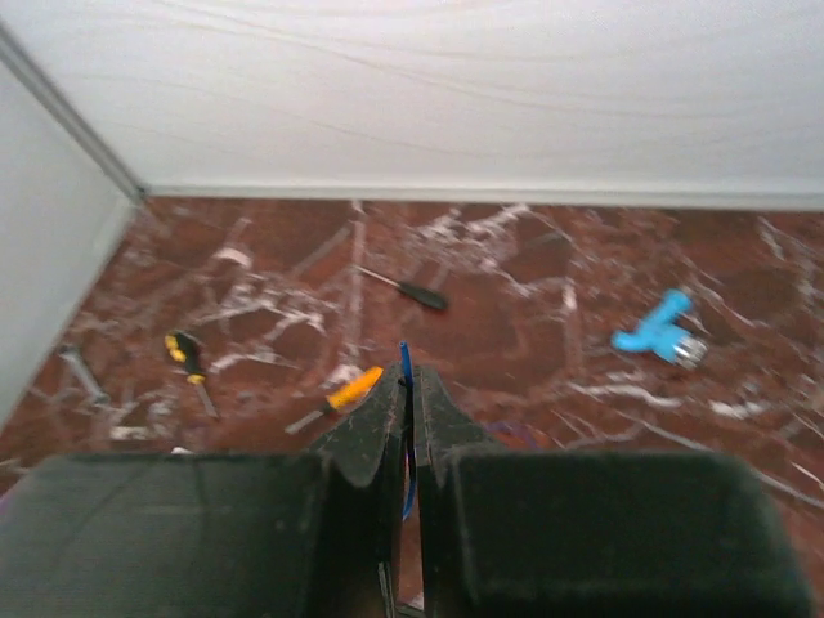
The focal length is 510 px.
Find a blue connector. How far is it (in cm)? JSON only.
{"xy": [657, 334], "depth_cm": 54.7}
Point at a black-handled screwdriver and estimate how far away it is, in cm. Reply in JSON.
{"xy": [428, 296], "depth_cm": 64.7}
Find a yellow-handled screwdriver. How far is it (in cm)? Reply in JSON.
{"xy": [182, 346], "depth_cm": 67.2}
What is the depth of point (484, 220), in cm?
71.2
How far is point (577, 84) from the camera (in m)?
0.575
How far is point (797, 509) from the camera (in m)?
0.460
